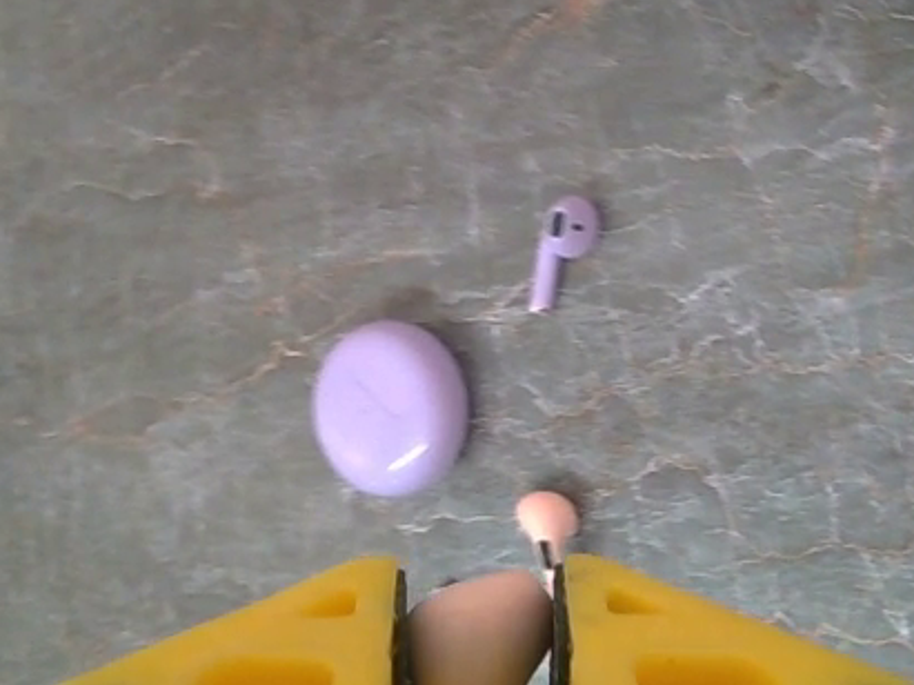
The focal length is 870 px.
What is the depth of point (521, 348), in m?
0.238
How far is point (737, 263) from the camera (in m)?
0.206
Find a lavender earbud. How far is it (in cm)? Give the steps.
Position in the image: (561, 247)
Edge pixels: (547, 309), (581, 197)
Apparent size = √((581 − 547)² + (309 − 197)²) = 117 px
Actual size ≈ 3.2 cm
Distance = focal length × actual size / apparent size = 870 × 3.2 / 117 = 23.8 cm
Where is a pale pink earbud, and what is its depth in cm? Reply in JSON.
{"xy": [477, 659], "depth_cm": 8.4}
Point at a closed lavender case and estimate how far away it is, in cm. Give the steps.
Position in the image: (392, 405)
Edge pixels: (369, 323), (411, 492)
Apparent size = √((411 − 369)² + (492 − 323)²) = 174 px
Actual size ≈ 4.8 cm
Distance = focal length × actual size / apparent size = 870 × 4.8 / 174 = 24.0 cm
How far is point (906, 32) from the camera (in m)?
0.187
